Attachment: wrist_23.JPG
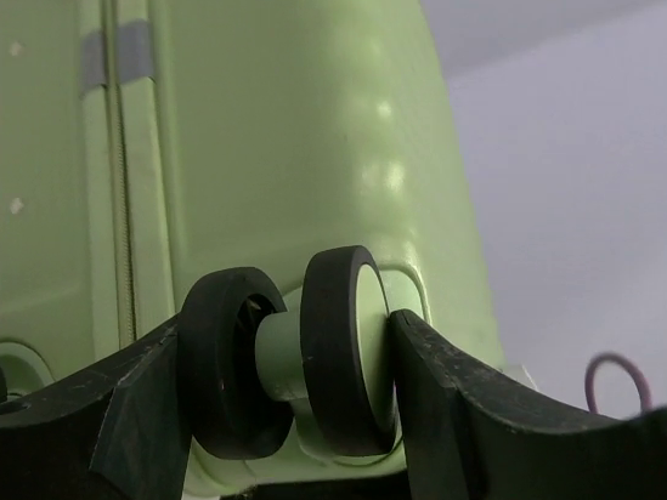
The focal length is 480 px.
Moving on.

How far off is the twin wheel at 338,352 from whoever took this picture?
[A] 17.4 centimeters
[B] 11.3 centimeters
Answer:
B
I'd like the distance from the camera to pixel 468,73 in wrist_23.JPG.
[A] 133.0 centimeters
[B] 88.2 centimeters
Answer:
B
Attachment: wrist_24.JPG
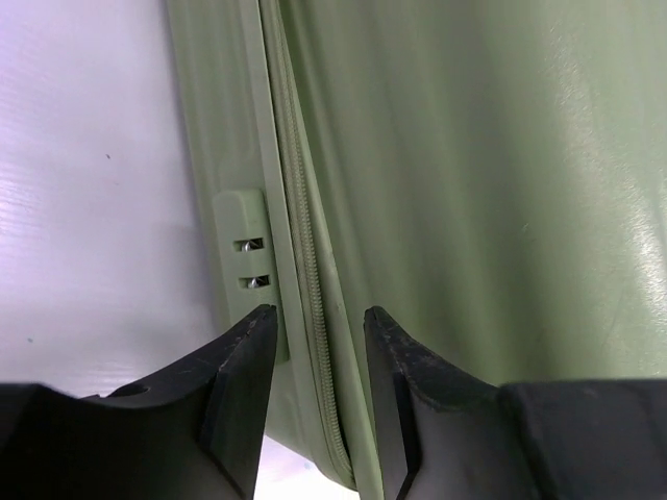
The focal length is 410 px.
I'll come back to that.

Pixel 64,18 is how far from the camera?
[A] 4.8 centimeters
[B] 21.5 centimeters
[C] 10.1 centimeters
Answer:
B
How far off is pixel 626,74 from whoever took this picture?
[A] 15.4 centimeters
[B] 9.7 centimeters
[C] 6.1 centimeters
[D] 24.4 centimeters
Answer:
A
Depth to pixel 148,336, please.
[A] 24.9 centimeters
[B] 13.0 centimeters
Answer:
A
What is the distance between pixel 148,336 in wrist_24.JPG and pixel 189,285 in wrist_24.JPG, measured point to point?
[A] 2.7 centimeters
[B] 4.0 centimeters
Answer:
B
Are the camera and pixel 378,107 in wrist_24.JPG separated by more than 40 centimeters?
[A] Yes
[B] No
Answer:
B
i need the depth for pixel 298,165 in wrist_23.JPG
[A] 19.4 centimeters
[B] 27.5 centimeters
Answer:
A
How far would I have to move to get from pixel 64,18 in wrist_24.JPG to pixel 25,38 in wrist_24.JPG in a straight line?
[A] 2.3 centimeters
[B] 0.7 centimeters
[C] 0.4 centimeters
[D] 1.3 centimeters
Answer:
A
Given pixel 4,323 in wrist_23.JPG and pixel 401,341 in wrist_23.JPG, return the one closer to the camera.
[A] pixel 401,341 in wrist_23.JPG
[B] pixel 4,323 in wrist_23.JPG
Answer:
A
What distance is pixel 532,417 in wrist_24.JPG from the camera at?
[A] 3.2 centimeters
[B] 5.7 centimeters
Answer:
A
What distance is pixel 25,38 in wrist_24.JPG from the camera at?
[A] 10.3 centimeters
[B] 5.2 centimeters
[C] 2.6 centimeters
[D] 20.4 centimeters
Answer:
D
